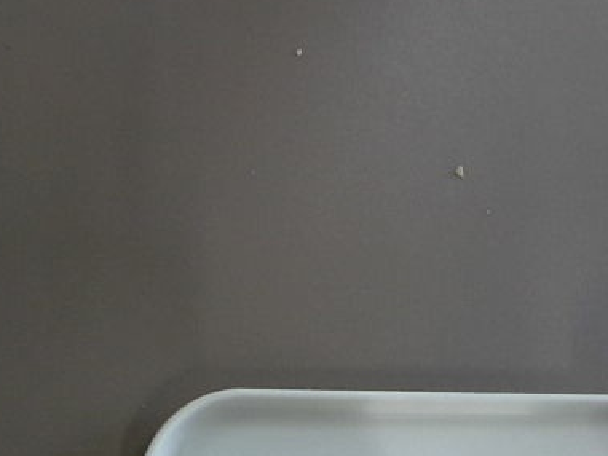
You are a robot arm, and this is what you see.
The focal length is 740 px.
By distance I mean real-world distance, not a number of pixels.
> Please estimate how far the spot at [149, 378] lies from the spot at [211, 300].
I'd say 3.6cm.
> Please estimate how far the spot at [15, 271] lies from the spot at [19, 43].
I'd say 8.8cm.
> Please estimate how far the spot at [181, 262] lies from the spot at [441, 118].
I'd say 12.3cm.
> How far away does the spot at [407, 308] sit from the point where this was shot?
Depth: 28.9cm.
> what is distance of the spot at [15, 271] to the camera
Somewhere near 25.9cm.
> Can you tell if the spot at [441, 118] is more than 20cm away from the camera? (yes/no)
yes
